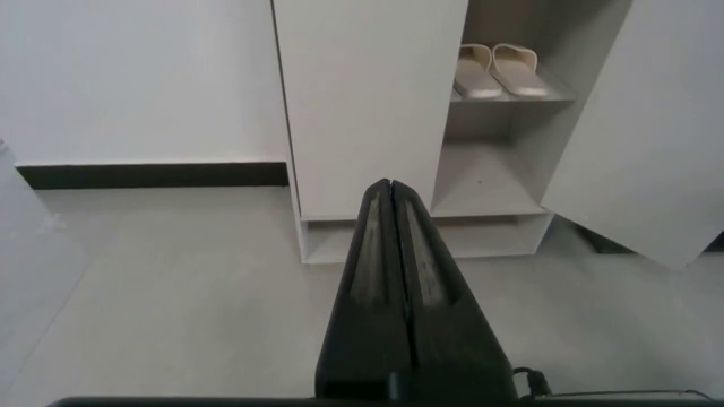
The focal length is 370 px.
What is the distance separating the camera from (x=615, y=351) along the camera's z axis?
2.345 feet

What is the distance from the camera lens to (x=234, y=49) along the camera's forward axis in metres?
0.835

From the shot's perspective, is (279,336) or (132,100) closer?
(279,336)

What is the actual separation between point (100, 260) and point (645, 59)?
3.805ft

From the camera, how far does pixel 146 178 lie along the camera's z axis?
1045 mm

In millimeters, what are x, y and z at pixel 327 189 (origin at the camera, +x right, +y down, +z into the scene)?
(-62, -36, 703)

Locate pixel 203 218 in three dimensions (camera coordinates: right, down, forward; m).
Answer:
(-0.416, 0.028, 0.973)

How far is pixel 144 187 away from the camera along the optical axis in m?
1.052

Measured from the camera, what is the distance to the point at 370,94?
1.922 ft

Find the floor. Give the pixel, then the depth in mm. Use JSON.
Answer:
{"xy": [170, 295], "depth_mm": 798}

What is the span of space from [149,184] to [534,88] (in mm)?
1021

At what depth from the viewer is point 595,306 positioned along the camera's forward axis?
789mm

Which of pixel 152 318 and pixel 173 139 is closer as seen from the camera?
pixel 152 318

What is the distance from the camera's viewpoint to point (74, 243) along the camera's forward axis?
90.5cm

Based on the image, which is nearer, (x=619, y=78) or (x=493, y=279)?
(x=619, y=78)

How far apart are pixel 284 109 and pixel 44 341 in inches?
26.11

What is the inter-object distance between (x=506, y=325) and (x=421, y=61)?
1.810ft

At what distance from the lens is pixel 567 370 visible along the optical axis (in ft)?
2.270
